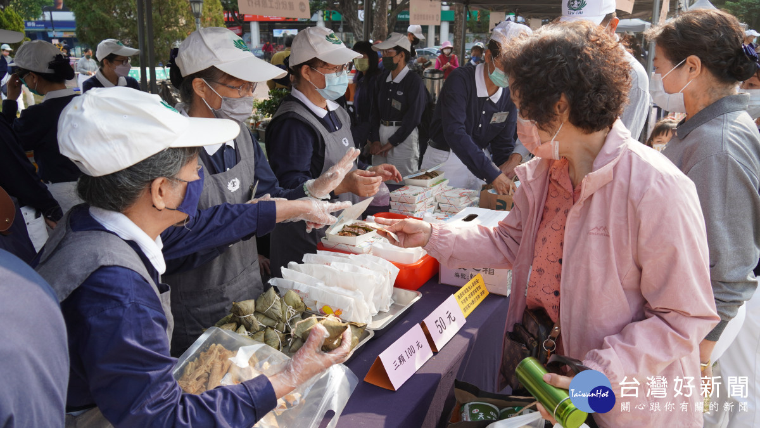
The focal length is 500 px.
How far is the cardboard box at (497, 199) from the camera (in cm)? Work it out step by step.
Endpoints: (479, 196), (512, 201)
Physical span ≈ 22.4 cm
Apparent span = √((512 − 479)² + (201 − 196)²) = 33 px
Depth = focal length × physical span / apparent span = 500 × 22.4 / 33 = 339.4 cm
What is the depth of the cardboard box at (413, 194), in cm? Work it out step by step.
Endpoints: (389, 194), (431, 195)
Physical span ≈ 26.3 cm
Apparent span = √((431 − 389)² + (195 − 194)²) = 42 px
Depth = focal length × physical span / apparent span = 500 × 26.3 / 42 = 313.1 cm
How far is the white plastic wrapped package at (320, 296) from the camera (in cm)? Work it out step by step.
Endpoints: (269, 281), (371, 316)
Physical span ≈ 41.6 cm
Apparent span = √((371 − 269)² + (316 − 281)²) = 108 px
Depth = focal length × physical span / apparent span = 500 × 41.6 / 108 = 192.6 cm
